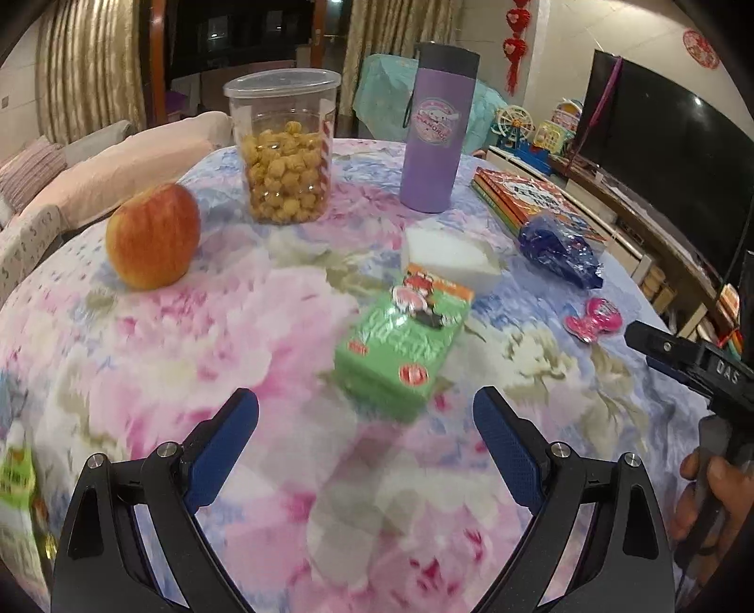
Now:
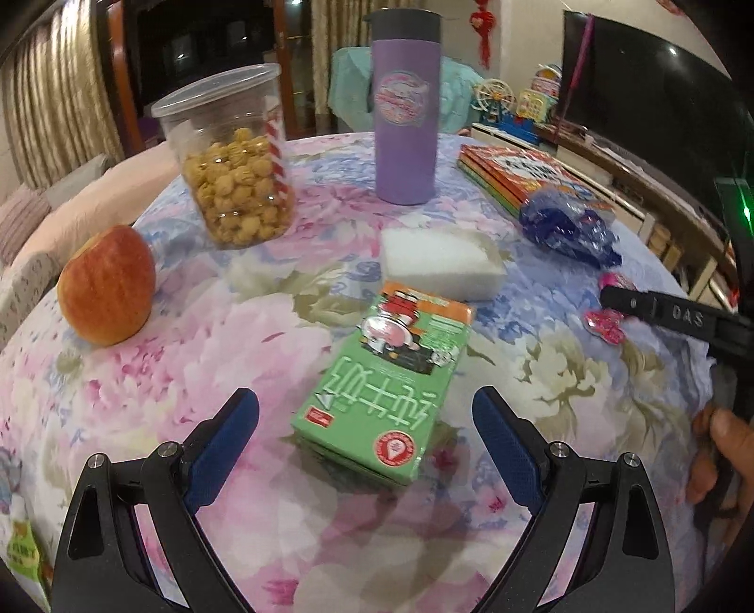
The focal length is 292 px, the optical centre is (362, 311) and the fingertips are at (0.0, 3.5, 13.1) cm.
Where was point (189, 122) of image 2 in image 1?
[250, 107]
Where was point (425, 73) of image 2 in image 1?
[459, 104]
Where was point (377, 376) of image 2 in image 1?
[401, 326]
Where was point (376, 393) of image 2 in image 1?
[400, 338]
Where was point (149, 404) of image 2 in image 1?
[188, 340]
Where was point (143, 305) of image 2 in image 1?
[187, 258]
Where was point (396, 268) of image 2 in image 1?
[415, 257]
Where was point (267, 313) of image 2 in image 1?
[304, 279]
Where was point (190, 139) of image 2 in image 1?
[249, 123]
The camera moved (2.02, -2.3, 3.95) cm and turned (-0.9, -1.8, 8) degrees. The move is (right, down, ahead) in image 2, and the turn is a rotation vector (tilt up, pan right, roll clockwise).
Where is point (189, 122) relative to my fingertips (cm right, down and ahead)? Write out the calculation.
Same point in image 1: (250, 107)
Lens distortion: too large to triangulate
Depth ≈ 14.5 cm
Right of the camera ≈ -12.2 cm
Down from the camera ≈ -13.2 cm
Offset = (right, down, depth) - fingertips = (-12.2, -13.2, 14.5) - (0.0, 3.5, 13.1) = (-12.2, -16.7, 1.4) cm
Between the fingers? no
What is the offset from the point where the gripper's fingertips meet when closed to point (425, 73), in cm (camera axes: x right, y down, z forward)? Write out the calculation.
Same point in image 1: (459, 104)
Lens distortion: too large to triangulate
Depth ≈ 17.9 cm
Right of the camera ≈ 5.3 cm
Down from the camera ≈ -19.9 cm
Offset = (right, down, depth) - fingertips = (5.3, -19.9, 17.9) - (0.0, 3.5, 13.1) = (5.3, -23.4, 4.8) cm
Between the fingers? no
